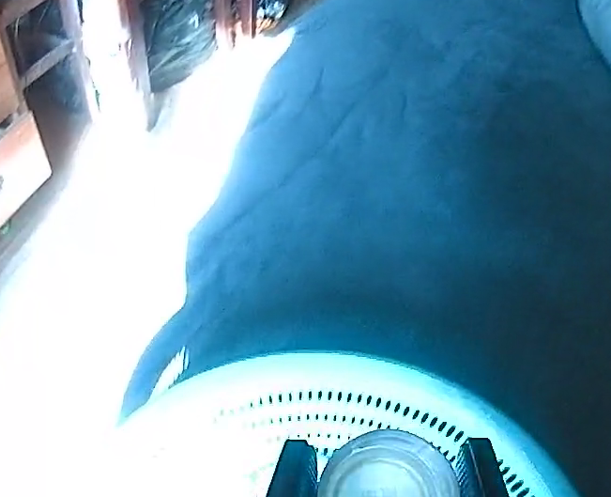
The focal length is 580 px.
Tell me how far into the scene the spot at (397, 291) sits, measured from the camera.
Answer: roughly 46.1 cm
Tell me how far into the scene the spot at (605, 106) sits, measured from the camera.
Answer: roughly 67.4 cm
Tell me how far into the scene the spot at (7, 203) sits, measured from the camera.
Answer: roughly 102.6 cm
